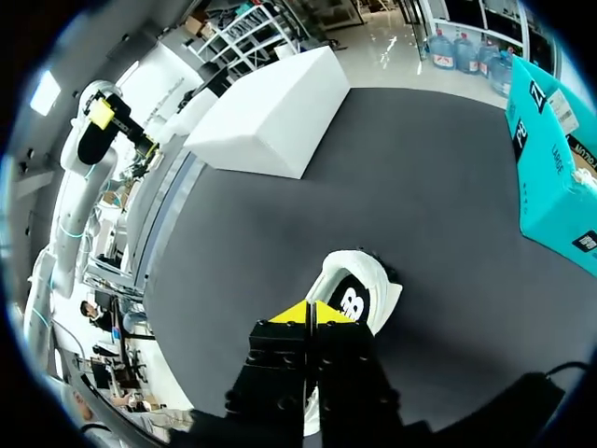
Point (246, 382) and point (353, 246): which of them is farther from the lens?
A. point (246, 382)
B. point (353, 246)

B

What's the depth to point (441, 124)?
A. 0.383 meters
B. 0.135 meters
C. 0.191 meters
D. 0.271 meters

D

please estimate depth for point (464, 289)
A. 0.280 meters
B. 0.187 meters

B

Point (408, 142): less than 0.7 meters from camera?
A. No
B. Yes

B

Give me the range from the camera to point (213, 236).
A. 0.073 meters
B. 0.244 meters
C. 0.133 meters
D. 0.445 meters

D

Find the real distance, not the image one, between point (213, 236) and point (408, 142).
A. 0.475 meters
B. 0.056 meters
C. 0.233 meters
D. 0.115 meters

A

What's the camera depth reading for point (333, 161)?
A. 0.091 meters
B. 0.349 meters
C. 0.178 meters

B

